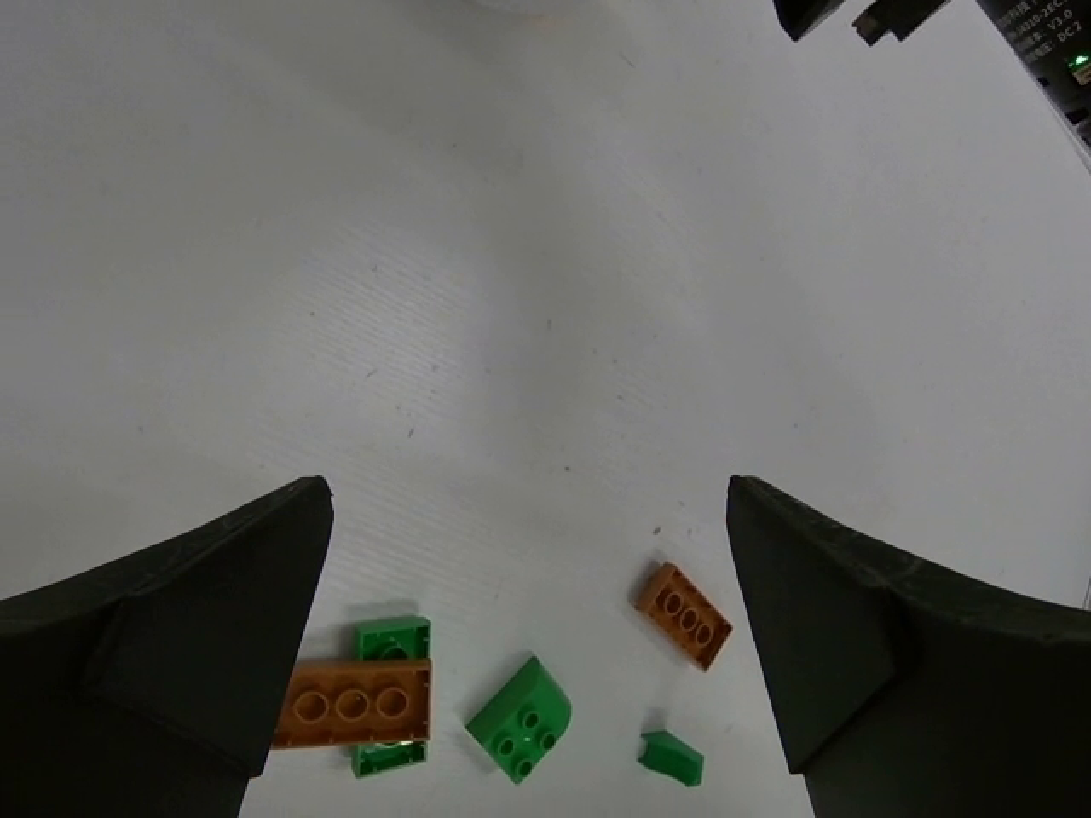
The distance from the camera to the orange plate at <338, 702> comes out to 26.8 centimeters.
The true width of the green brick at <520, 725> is 4.6 centimeters.
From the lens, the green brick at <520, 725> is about 31.3 centimeters away.
